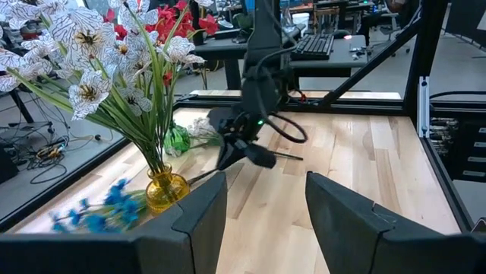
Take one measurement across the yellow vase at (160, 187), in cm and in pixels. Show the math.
Physical size ≈ 5.4 cm
Edge pixels: (146, 198), (179, 175)
Size in the image = √((179 − 146)² + (198 − 175)²) = 40 px
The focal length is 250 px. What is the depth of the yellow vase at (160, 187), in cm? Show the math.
Distance from the camera = focal length × physical size / size in the image = 250 × 5.4 / 40 = 33.8 cm
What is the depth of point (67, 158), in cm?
257.0
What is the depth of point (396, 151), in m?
0.517
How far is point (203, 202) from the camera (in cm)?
7.5
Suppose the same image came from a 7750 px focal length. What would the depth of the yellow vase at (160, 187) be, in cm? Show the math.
Distance from the camera = focal length × physical size / size in the image = 7750 × 5.4 / 40 = 1046.2 cm
